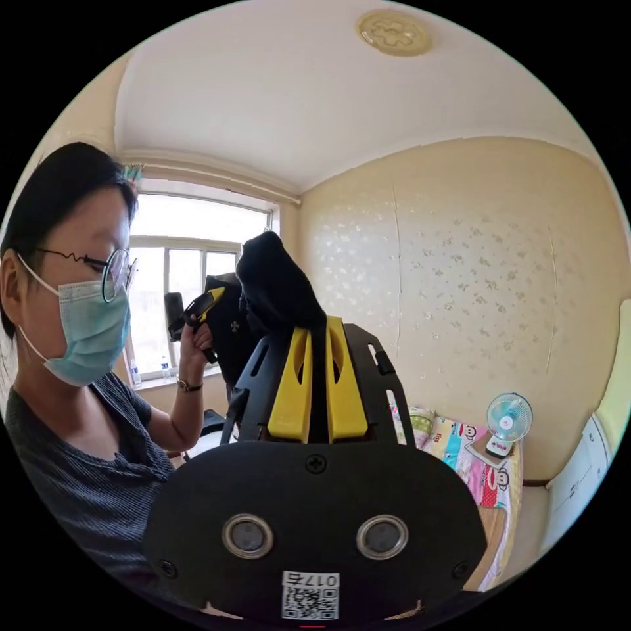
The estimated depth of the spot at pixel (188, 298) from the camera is 142 centimeters.
